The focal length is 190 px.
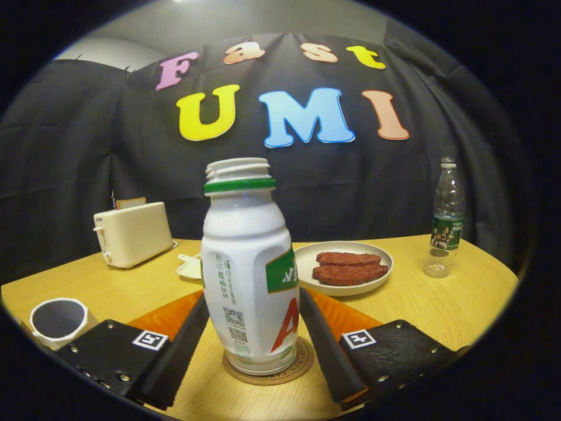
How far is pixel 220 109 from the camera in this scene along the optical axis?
73.9 cm

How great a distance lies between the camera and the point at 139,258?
0.420 meters

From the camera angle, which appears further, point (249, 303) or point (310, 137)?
point (310, 137)

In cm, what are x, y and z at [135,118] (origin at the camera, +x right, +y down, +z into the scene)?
(-88.2, -69.3, 81.1)

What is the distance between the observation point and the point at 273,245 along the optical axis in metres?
0.092

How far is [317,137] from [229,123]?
380mm

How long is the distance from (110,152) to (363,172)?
1463 millimetres

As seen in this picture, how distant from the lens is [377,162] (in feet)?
2.167

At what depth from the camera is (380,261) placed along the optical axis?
1.042ft

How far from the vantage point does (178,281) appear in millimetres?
331

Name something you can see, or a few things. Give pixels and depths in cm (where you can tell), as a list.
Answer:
- clear water bottle (446, 219)
- coaster (302, 364)
- toaster (133, 234): 42.3 cm
- table (463, 304)

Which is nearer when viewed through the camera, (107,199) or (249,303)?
(249,303)

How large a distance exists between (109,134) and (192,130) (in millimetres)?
741

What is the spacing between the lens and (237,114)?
0.729m

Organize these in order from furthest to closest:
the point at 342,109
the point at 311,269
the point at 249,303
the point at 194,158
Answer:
the point at 194,158 > the point at 342,109 > the point at 311,269 > the point at 249,303

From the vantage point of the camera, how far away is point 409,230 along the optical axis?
2.183ft

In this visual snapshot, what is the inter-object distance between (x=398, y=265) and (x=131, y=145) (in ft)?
4.455

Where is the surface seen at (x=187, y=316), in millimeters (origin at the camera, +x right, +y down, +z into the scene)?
(-55, 75, 91)
